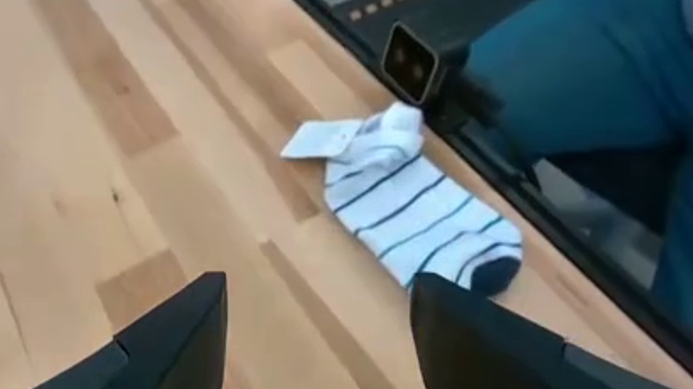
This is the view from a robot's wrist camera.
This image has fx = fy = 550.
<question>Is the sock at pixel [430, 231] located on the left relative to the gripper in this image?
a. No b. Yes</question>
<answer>a</answer>
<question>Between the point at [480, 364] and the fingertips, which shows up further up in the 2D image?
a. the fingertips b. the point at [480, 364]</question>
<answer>a</answer>
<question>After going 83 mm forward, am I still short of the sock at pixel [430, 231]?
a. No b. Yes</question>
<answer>b</answer>
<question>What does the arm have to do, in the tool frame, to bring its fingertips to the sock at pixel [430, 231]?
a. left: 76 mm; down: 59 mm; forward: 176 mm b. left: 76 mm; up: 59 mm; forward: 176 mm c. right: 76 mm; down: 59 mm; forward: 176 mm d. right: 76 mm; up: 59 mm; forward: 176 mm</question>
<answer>c</answer>
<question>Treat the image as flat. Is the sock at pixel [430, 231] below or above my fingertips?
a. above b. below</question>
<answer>a</answer>
